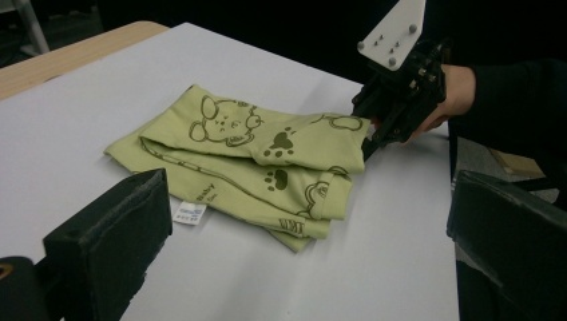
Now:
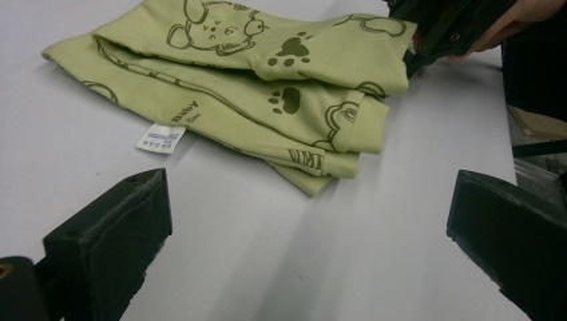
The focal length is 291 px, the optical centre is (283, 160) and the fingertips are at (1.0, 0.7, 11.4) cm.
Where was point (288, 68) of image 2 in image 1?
[278, 158]
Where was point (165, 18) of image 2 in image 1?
[187, 116]
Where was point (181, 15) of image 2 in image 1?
[199, 113]
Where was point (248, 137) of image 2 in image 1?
[250, 210]
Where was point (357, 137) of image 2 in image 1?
[328, 208]
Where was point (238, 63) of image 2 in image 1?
[242, 153]
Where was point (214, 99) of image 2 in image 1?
[226, 182]
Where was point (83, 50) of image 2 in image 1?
[130, 146]
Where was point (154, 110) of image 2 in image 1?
[183, 191]
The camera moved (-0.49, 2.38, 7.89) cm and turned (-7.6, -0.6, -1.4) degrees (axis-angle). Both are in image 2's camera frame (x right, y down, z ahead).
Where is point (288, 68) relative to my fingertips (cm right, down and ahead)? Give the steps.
Match in image 1: (278, 158)
Lens distortion: small
With the camera's turn undone = (278, 158) rotated by (7.6, 0.6, 1.4) degrees = (282, 119)
Parallax in y = 119 − 68 = 51 px
Pixels from centre = 119 − 160 = -41 px
Depth = (focal length × move down − pixels from centre × move ahead) ÷ parallax = (291 × 2.38 − (-41) × 7.89) ÷ 51 = (692.58 − (-323.49)) ÷ 51 = 1016.07 ÷ 51 = 19.9 cm
Right of the camera = (x − centre x) × depth ÷ focal length = (288 − 283) × 19.9 ÷ 291 = 0.3 cm
Down from the camera = (y − centre y) × depth ÷ focal length = (68 − 160) × 19.9 ÷ 291 = -6.3 cm
Offset = (right, down, depth) − fingertips = (0.3, -6.3, 19.9) − (1.0, 0.7, 11.4) = (-0.7, -7.0, 8.5) cm
Would closing now pinch that exact spot? no
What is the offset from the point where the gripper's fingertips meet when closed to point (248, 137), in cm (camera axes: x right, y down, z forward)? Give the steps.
Match in image 1: (250, 210)
Lens distortion: small
With the camera's turn undone = (250, 210) rotated by (7.6, 0.6, 1.4) degrees = (253, 170)
Parallax in y = 170 − 137 = 33 px
Pixels from centre = 170 − 160 = 10 px
Depth = (focal length × move down − pixels from centre × move ahead) ÷ parallax = (291 × 2.38 − 10 × 7.89) ÷ 33 = (692.58 − 78.9) ÷ 33 = 613.68 ÷ 33 = 18.6 cm
Right of the camera = (x − centre x) × depth ÷ focal length = (248 − 283) × 18.6 ÷ 291 = -2.2 cm
Down from the camera = (y − centre y) × depth ÷ focal length = (137 − 160) × 18.6 ÷ 291 = -1.5 cm
Offset = (right, down, depth) − fingertips = (-2.2, -1.5, 18.6) − (1.0, 0.7, 11.4) = (-3.2, -2.2, 7.2) cm
Would closing now pinch that exact spot? no
